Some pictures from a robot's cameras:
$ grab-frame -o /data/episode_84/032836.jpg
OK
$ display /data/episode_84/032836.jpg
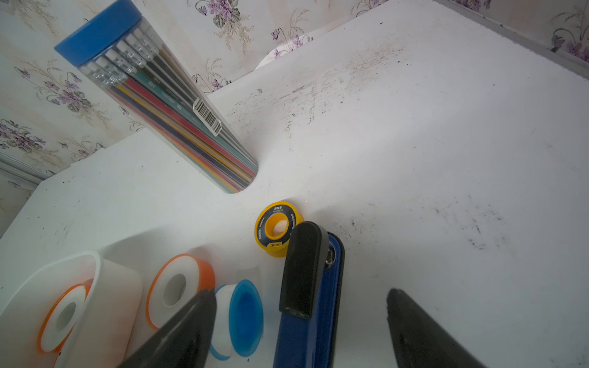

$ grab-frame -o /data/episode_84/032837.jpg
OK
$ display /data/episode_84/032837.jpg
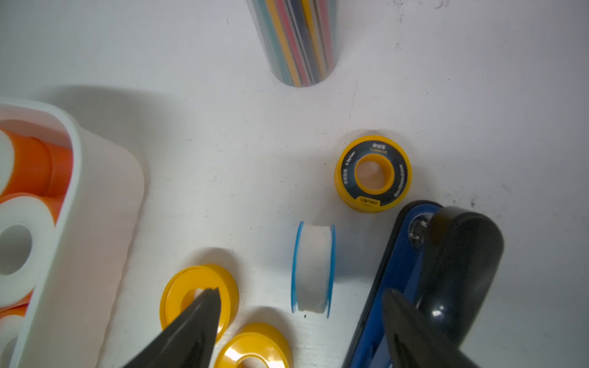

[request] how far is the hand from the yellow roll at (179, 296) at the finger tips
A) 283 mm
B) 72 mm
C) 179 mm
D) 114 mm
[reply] D
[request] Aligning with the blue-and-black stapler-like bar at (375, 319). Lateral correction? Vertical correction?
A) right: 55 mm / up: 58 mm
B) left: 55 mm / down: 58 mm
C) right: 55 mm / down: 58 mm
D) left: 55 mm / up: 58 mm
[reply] C
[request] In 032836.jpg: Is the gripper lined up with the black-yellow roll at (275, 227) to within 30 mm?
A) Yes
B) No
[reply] B
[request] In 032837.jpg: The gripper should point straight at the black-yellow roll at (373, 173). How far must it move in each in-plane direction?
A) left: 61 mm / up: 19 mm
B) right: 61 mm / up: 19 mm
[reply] B
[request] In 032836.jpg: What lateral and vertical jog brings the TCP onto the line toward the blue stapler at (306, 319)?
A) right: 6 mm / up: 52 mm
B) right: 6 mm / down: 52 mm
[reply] B
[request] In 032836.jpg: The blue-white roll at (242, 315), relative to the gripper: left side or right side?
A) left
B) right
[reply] A
